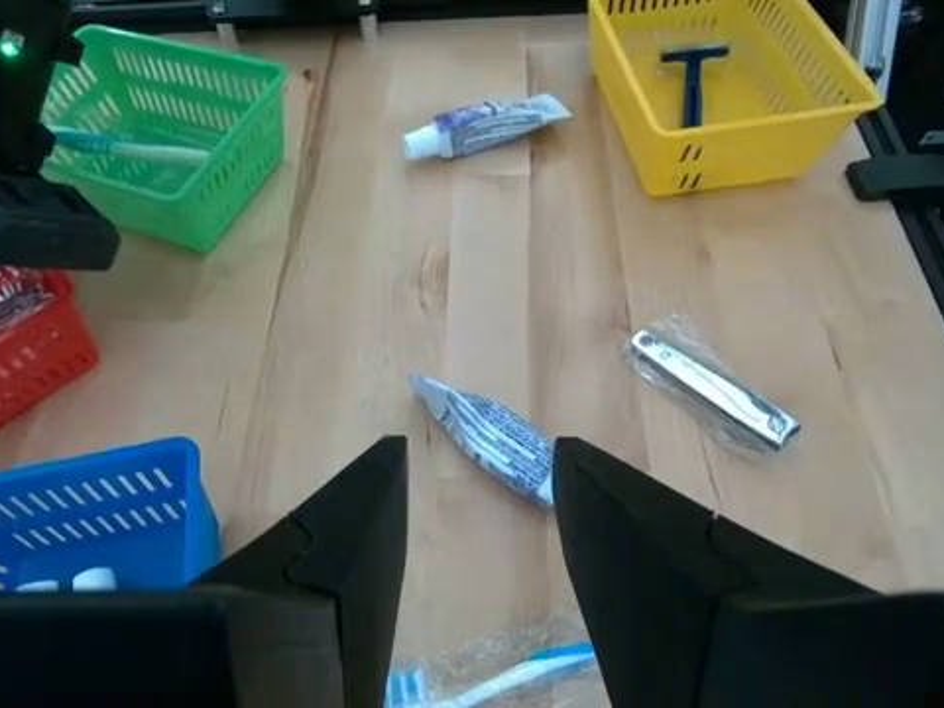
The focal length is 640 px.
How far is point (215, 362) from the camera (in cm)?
32.3
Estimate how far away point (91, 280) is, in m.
0.359
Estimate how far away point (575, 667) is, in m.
0.234
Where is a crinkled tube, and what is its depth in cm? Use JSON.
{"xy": [496, 439], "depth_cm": 27.0}
